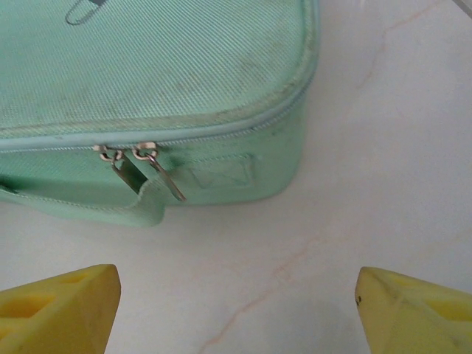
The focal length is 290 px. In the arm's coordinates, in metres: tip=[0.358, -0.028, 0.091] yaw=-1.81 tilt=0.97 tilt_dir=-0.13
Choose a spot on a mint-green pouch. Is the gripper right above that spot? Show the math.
Mint-green pouch: pixel (141, 107)
Where the gripper would land: (259, 301)
Error right in the picture ~ -0.038 m
Error up in the picture ~ 0.066 m
Picture right, in the arm's axes = (cos(yaw), sin(yaw)) = (cos(-1.81), sin(-1.81)) = (-0.237, -0.972)
Picture up, in the arm's axes = (-sin(yaw), cos(yaw)) = (0.972, -0.237)
Move = error right * picture right + error up * picture up = -0.038 * (-0.237, -0.972) + 0.066 * (0.972, -0.237) = (0.073, 0.021) m
New position = tip + move = (0.358, -0.028) + (0.073, 0.021) = (0.431, -0.007) m
Distance to move = sqrt(0.073**2 + 0.021**2) = 0.076 m
Lined up (within 0.02 m)? 0.076 >= 0.02, so no
